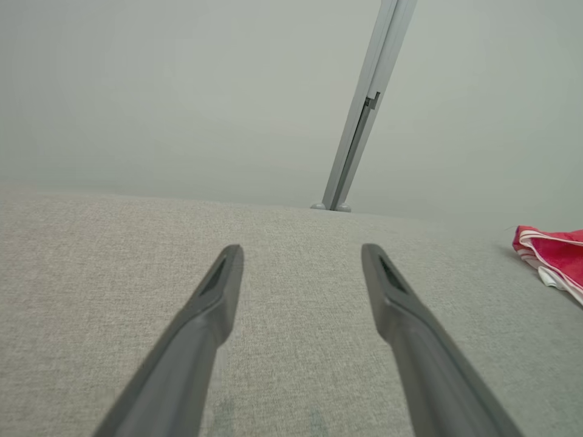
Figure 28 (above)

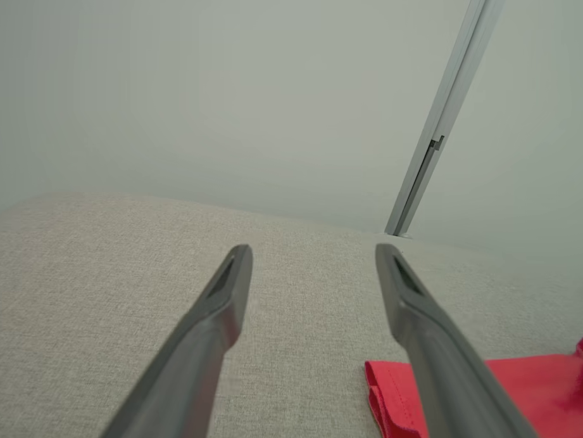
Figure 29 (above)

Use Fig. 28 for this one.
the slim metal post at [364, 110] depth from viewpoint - 24.5 inches
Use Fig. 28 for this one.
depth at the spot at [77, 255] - 8.7 inches
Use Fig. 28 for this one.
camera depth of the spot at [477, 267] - 12.7 inches
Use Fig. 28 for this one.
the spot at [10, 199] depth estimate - 11.1 inches
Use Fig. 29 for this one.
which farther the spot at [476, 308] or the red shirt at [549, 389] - the spot at [476, 308]
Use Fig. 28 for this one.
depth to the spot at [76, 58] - 18.3 inches
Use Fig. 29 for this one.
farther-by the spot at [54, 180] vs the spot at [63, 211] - 12.9 inches
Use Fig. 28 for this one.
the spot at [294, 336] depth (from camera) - 7.4 inches
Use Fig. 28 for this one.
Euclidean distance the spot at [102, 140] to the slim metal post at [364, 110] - 19.5 inches
